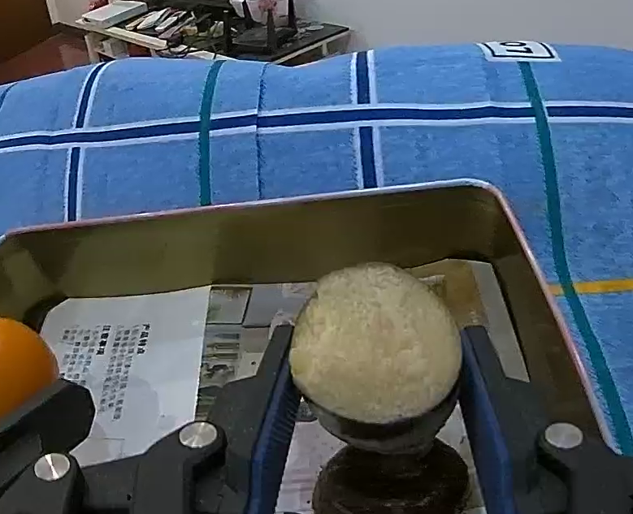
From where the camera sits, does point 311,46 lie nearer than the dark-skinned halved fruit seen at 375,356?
No.
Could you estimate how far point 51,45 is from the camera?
About 354 cm.
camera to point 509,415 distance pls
About 8 cm.
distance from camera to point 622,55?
About 20 cm.
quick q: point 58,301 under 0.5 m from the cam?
Yes.
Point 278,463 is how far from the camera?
About 9 cm.
